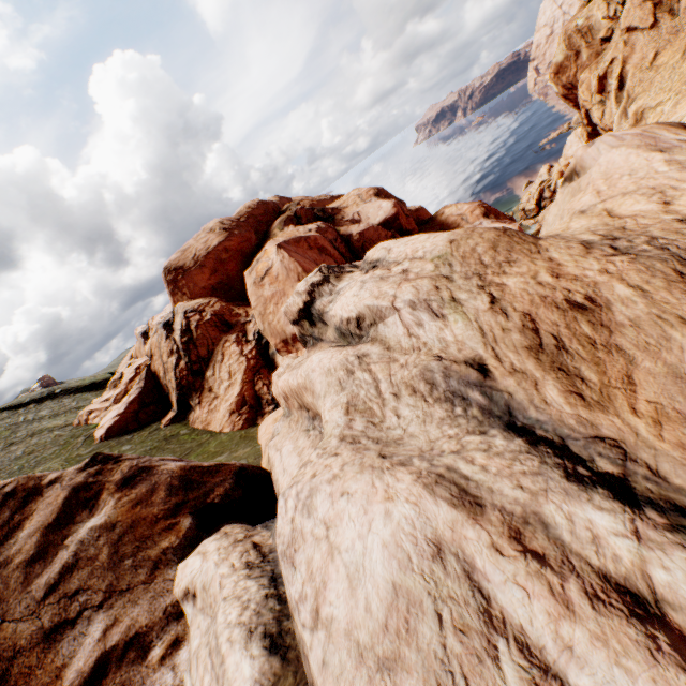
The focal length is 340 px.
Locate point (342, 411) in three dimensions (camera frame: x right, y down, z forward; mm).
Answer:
(-5, 615, 3100)

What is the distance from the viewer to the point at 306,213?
45.5m

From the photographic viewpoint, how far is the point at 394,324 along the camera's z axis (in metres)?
3.32

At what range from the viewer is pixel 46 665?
3008mm

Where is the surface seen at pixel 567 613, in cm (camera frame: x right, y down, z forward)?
(94, 113, 143)

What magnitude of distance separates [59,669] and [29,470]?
41747 millimetres

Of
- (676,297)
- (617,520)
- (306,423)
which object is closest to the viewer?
(617,520)

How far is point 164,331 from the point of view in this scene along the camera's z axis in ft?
124

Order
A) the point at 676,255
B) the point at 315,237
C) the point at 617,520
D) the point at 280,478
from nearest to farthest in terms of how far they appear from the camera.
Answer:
the point at 617,520 → the point at 676,255 → the point at 280,478 → the point at 315,237

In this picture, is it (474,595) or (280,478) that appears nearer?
(474,595)

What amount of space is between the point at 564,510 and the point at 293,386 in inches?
123

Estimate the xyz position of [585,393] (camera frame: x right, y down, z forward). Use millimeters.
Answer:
(1526, 320, 2156)

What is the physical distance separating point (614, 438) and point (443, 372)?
42.8 inches

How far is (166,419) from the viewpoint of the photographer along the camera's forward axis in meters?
36.8

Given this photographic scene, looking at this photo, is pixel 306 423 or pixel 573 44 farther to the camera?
pixel 573 44

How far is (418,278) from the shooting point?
3.42 metres

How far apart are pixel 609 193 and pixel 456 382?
287 cm

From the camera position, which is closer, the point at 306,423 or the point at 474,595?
the point at 474,595

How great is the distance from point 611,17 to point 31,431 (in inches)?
2828

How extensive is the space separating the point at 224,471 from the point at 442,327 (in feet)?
10.1

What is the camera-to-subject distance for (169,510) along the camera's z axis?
3785 mm

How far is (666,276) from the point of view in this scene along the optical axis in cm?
234

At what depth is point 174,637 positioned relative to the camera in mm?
3000
